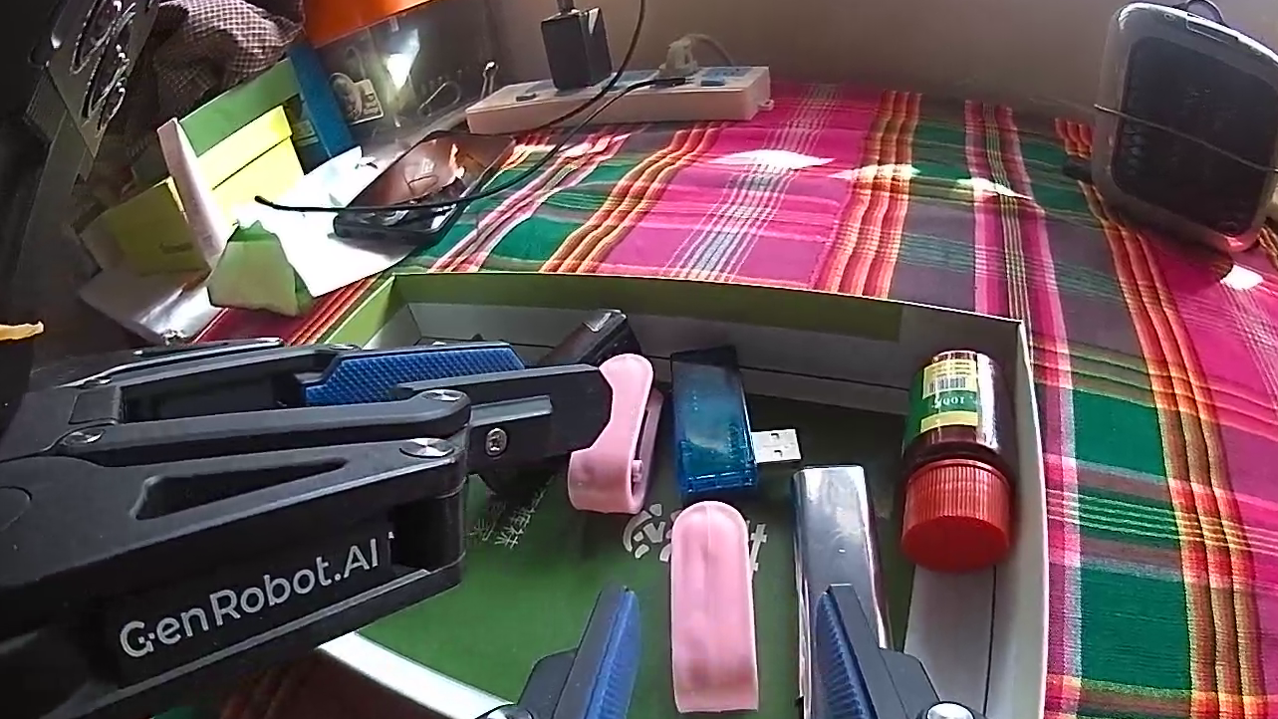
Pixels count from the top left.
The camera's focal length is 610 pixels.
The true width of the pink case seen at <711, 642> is 1.8 centimeters.
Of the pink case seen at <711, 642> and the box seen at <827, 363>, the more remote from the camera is the box.
